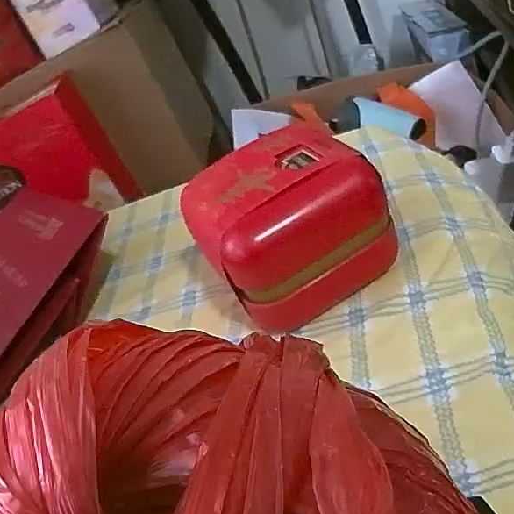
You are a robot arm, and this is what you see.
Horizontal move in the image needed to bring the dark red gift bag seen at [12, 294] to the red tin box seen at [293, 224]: right.
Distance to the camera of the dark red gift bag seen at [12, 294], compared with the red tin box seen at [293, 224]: farther.
